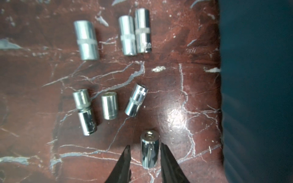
end effector tip to the lone socket located at column 149, row 152 distance	0.9 centimetres
